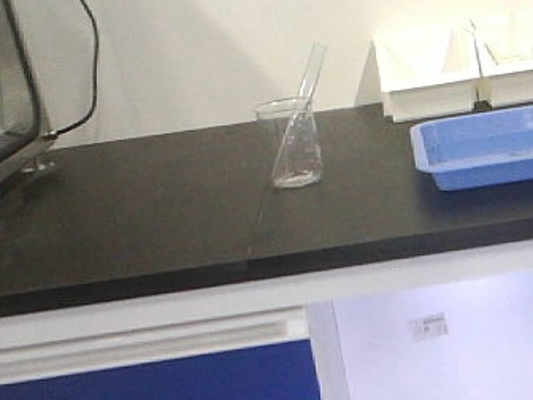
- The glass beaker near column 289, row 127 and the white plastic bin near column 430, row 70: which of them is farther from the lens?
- The white plastic bin
